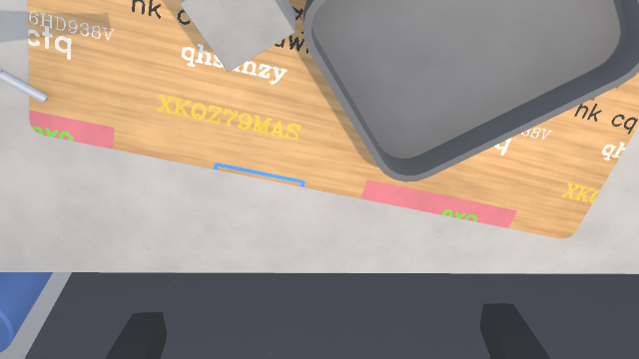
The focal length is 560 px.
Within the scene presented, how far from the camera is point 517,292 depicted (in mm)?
901

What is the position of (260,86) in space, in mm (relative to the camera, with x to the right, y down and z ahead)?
(-49, -78, 461)

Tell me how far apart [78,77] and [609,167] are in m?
0.472

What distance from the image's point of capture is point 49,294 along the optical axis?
5.529ft

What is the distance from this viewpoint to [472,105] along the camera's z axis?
1.546 feet

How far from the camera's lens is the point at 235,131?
482mm

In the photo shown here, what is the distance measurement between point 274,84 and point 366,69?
0.078 m

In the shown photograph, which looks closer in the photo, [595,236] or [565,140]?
[565,140]

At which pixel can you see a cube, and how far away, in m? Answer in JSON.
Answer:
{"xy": [241, 26], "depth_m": 0.380}

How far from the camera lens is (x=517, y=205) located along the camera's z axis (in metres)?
0.529

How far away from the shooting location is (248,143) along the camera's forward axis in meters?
0.488

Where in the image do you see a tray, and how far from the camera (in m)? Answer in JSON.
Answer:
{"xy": [464, 70], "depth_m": 0.455}

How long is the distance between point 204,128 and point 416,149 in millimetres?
187

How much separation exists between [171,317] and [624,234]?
24.27 inches

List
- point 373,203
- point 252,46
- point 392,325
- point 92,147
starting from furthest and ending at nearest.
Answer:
point 392,325
point 373,203
point 92,147
point 252,46

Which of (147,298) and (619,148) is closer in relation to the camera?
(619,148)

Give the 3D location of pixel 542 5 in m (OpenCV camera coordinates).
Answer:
(0.173, -0.135, 0.430)

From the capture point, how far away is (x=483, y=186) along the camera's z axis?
0.517 m

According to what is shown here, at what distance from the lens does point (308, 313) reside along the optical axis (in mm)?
849
